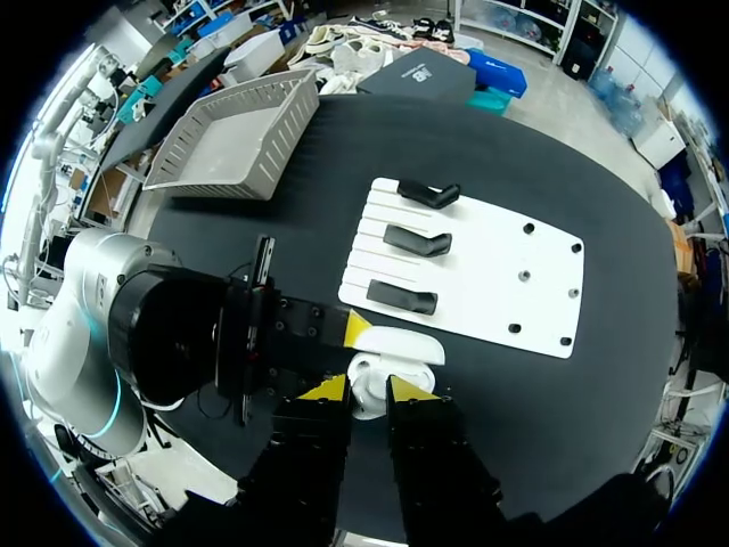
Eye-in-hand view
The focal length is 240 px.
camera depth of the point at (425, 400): 102 mm
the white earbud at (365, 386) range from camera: 126 mm
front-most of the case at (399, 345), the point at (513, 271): the case at (399, 345)
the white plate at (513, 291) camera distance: 237 mm
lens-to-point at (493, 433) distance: 223 mm
